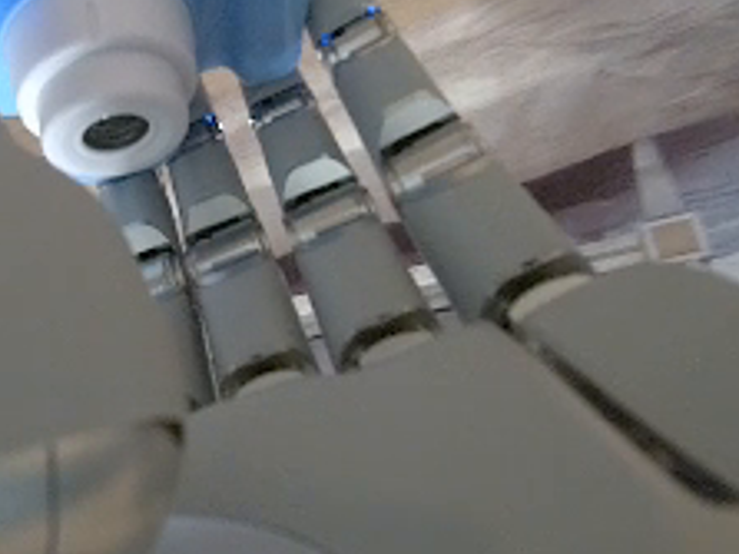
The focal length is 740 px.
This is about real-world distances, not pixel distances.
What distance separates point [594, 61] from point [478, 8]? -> around 86 mm
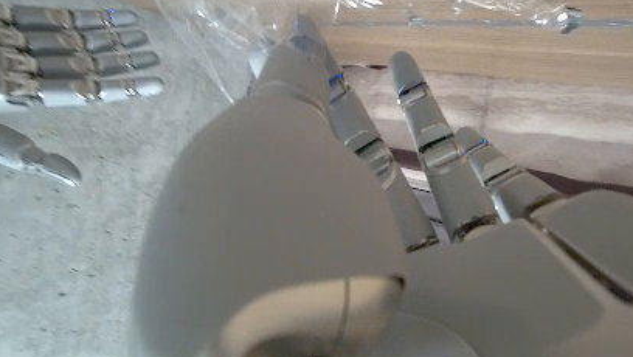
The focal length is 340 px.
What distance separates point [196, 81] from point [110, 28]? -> around 572 mm
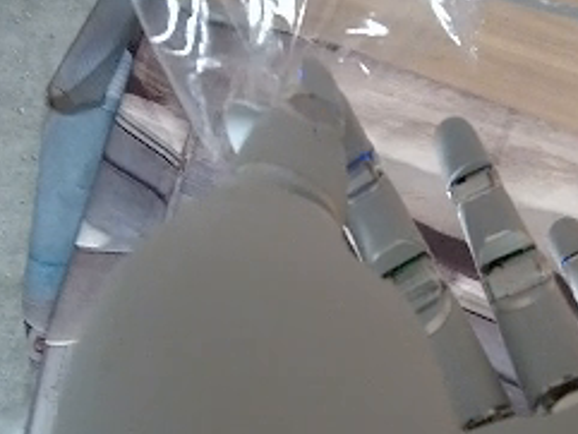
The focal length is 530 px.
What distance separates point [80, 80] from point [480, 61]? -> around 649 mm
